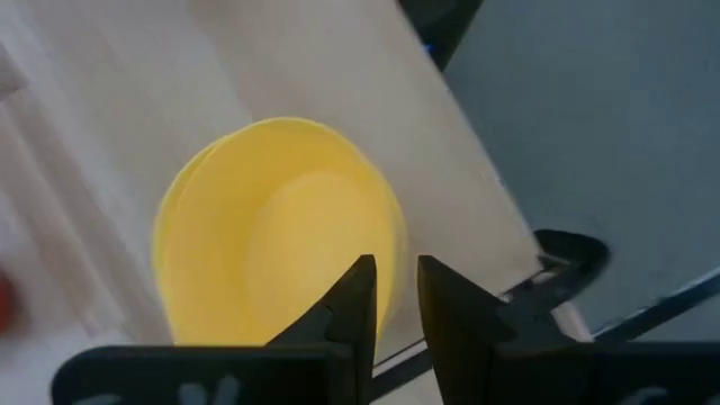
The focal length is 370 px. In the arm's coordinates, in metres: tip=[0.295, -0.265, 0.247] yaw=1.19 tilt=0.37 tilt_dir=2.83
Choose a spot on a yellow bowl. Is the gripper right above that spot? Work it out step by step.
Yellow bowl: at (278, 207)
Spot straight below the gripper: (383, 237)
Offset right in the picture ≈ -0.058 m
Offset up in the picture ≈ 0.019 m
Picture right, in the arm's axes = (cos(yaw), sin(yaw)) = (cos(1.19), sin(1.19)) = (0.372, 0.928)
Picture up, in the arm's axes = (-sin(yaw), cos(yaw)) = (-0.928, 0.372)
Move = offset right * picture right + offset up * picture up = -0.058 * (0.372, 0.928) + 0.019 * (-0.928, 0.372) = (-0.039, -0.047) m
Target = tip + move = (0.295, -0.265) + (-0.039, -0.047) = (0.256, -0.312) m
Length of the move = sqrt((-0.039)^2 + (-0.047)^2) = 0.061 m
Lined up (within 0.02 m)? 0.061 >= 0.02, so no
